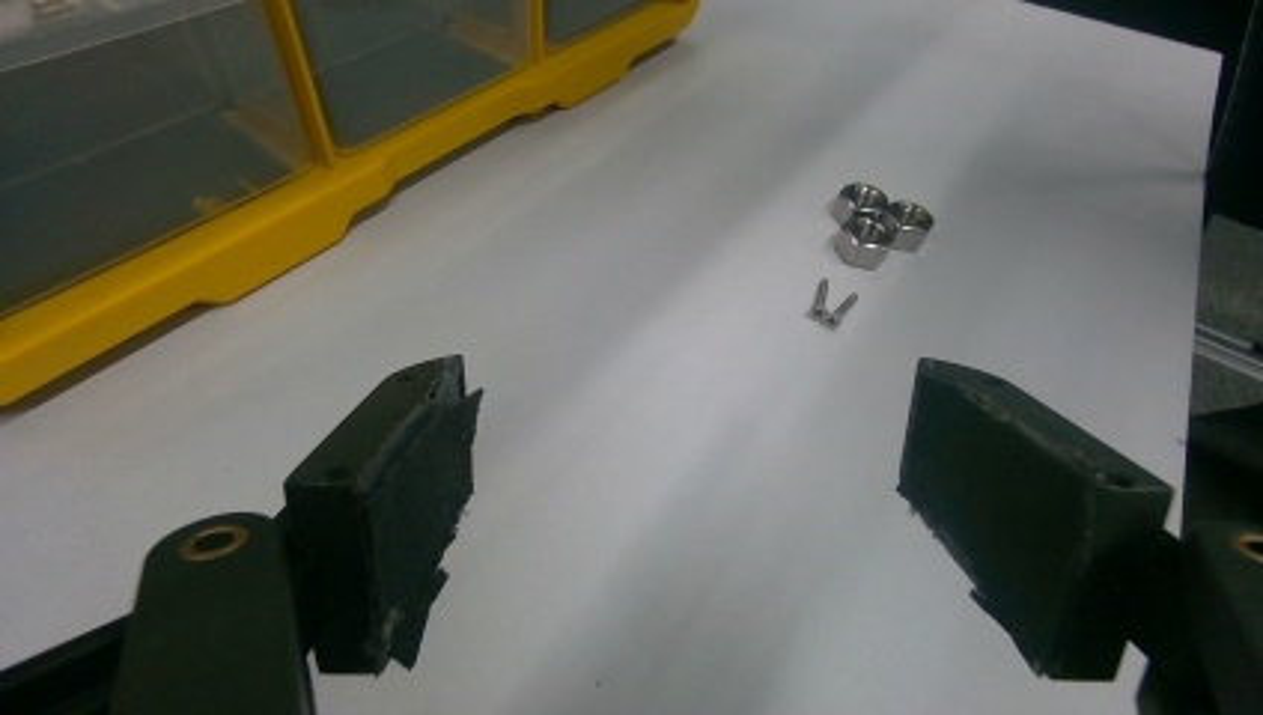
The camera sees the yellow drawer organizer seen at (215, 123) at a depth of 8.3 inches.
The breadth of the steel hex nut seen at (862, 245) is about 0.8 inches.
Measured from the camera, the steel hex nut seen at (862, 245) is 10.7 inches away.
distance from the yellow drawer organizer seen at (215, 123) to the steel hex nut seen at (862, 245) is roughly 9.6 inches
